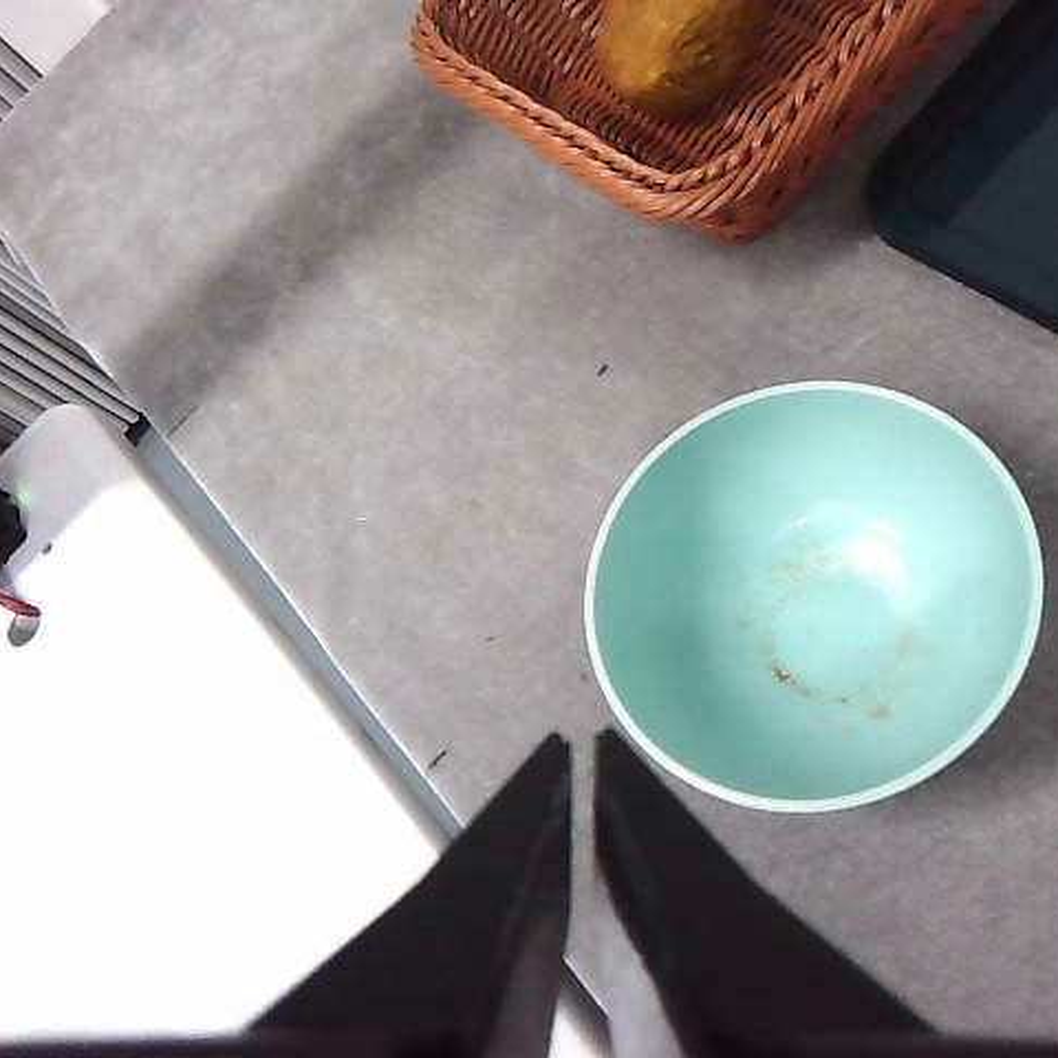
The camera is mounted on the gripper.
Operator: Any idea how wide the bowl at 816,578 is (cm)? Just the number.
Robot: 11.3
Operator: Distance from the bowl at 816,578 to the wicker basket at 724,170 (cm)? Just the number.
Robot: 13.3
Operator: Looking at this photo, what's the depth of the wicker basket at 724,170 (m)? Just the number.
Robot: 0.318
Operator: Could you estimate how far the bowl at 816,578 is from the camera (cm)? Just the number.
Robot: 31.6
